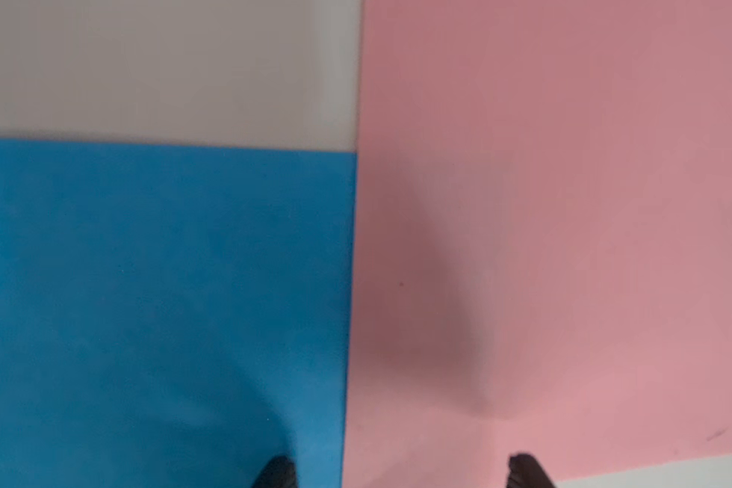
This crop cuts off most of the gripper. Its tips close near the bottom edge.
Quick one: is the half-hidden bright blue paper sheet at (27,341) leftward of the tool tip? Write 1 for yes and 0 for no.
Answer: 1
